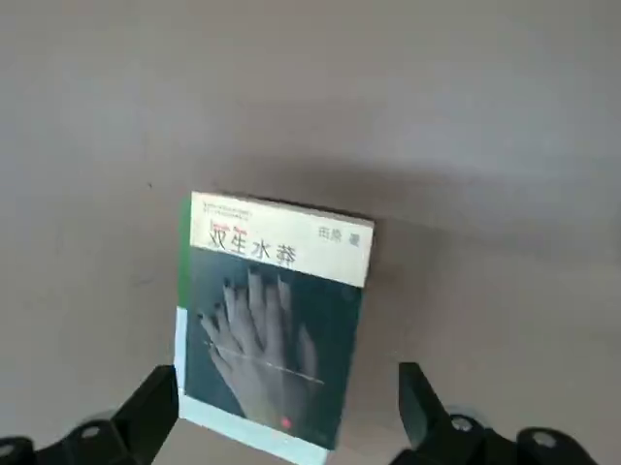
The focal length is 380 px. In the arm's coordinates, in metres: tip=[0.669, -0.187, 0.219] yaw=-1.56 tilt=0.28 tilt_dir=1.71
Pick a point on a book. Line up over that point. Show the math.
Book: at (273, 271)
Spot straight below the gripper: (353, 275)
Offset right in the image ≈ -0.071 m
Offset up in the image ≈ -0.003 m
Image right, in the arm's axes = (cos(yaw), sin(yaw)) = (cos(-1.56), sin(-1.56)) = (0.011, -1.000)
Image up, in the arm's axes = (-sin(yaw), cos(yaw)) = (1.000, 0.011)
Move = offset right × image right + offset up × image up = -0.071 × (0.011, -1.000) + (-0.003) × (1.000, 0.011) = (-0.004, 0.071) m
Goal = tip + move = (0.669, -0.187) + (-0.004, 0.071) = (0.665, -0.116) m
Length of the move = √((-0.004)² + 0.071²) = 0.071 m
Lined up before the move (within 0.02 m)? 0.071 ≥ 0.02, so no
